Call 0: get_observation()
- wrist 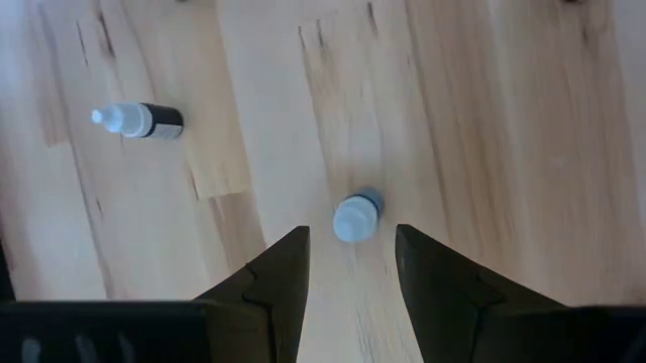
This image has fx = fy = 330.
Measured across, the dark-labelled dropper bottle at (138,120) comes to 1.8 cm.
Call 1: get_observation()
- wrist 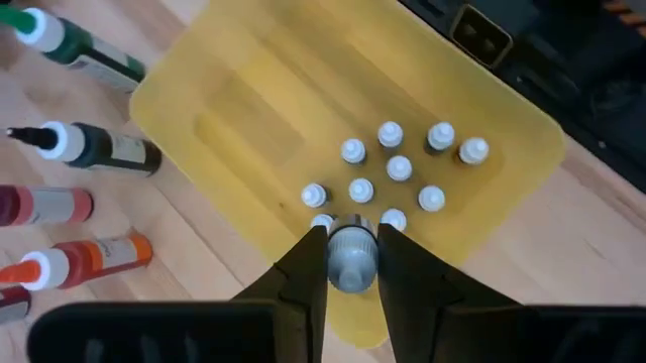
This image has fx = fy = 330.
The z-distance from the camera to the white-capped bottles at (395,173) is 23.2 cm.
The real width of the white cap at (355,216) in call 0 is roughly 1.9 cm.
